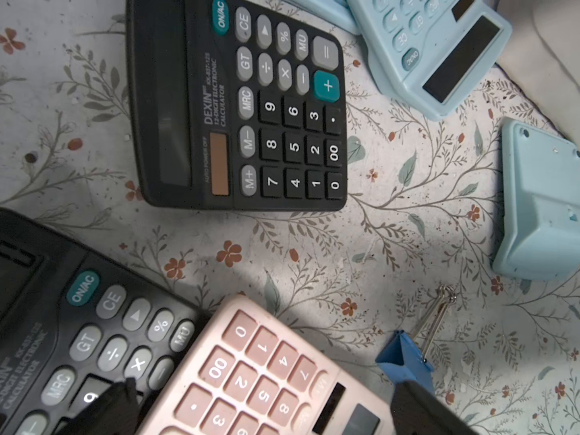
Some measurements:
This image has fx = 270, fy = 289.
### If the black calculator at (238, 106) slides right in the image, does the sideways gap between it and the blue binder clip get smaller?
yes

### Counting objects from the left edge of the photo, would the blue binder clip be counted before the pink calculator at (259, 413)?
no

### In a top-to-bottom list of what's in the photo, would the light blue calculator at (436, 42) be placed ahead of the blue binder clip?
yes

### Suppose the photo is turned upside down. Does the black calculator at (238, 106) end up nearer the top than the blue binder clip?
no

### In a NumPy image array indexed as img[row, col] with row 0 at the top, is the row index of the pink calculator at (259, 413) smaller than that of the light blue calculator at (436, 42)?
no

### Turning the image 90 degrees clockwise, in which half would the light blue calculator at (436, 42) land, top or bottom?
bottom

